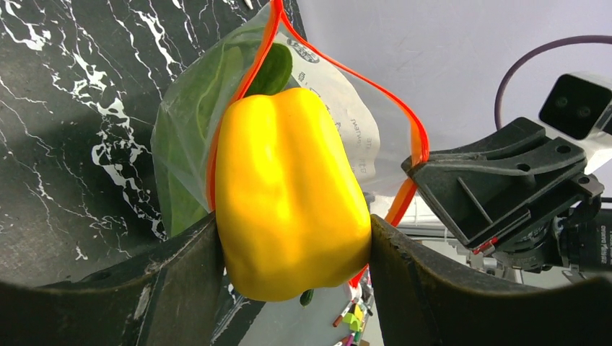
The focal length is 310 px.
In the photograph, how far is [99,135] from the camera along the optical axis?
31.0 centimetres

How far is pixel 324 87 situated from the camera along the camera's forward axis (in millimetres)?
185

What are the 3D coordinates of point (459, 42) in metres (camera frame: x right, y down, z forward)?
(0.316, -0.265, 0.615)

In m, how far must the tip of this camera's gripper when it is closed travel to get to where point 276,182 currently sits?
0.04

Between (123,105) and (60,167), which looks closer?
(60,167)

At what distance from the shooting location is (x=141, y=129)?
0.35m

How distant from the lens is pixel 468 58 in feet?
2.04

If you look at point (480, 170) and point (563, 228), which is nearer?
point (480, 170)

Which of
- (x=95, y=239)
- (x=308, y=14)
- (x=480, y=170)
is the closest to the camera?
(x=480, y=170)

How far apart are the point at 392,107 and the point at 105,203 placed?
0.29m

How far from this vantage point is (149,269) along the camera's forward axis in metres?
0.08

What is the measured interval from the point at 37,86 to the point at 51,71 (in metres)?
0.02

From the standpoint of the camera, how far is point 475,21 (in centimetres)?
58.7

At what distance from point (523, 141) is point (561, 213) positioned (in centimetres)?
8.0

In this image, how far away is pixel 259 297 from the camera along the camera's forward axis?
11.8cm

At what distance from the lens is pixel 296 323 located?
62.1cm

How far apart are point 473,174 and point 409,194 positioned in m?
0.04

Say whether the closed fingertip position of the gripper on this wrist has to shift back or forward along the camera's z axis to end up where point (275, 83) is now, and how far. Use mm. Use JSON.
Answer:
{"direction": "forward", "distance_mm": 26}

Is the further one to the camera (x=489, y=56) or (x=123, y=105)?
(x=489, y=56)

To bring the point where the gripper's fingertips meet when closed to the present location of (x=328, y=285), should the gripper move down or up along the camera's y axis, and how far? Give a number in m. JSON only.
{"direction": "down", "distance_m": 0.024}

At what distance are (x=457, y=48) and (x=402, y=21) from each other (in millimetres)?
125

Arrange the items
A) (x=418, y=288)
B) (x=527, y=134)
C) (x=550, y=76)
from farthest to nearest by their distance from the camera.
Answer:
(x=550, y=76) → (x=527, y=134) → (x=418, y=288)

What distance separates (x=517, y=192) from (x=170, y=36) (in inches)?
15.90

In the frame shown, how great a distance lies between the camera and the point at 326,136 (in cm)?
12.0

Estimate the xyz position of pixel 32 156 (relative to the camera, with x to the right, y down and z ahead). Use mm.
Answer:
(-229, -16, 263)

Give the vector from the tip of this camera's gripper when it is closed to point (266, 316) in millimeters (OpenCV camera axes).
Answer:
(-56, 223, 387)

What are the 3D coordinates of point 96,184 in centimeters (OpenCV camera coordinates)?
(-20.2, 0.8, 30.6)
